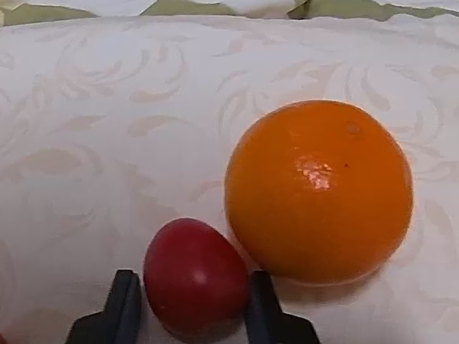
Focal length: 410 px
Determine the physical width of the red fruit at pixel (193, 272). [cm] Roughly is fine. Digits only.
3

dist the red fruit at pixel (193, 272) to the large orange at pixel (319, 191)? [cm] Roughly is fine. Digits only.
4

